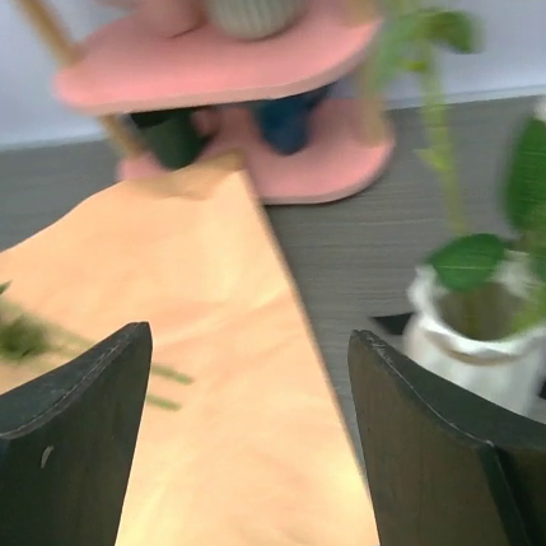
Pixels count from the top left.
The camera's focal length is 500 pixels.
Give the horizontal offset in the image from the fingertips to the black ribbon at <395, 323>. 5.7 inches right.
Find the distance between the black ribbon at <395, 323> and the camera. About 20.4 inches.
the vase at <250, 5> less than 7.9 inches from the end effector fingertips No.
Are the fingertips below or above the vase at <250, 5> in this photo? Below.
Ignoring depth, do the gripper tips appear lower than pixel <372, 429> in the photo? No.
